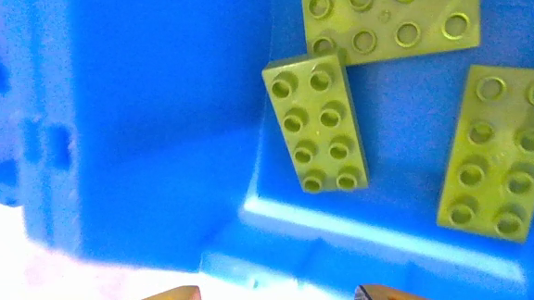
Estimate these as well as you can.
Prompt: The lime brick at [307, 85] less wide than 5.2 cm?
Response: yes

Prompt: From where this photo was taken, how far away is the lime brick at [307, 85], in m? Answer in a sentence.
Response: The camera sees the lime brick at [307, 85] at a depth of 0.146 m.

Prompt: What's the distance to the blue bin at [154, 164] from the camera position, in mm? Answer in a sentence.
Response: The camera sees the blue bin at [154, 164] at a depth of 118 mm.

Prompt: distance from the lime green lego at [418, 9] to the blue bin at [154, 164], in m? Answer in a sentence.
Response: The real-world distance between the lime green lego at [418, 9] and the blue bin at [154, 164] is approximately 0.107 m.

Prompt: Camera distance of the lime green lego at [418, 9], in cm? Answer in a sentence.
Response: The lime green lego at [418, 9] is at a depth of 13.0 cm.

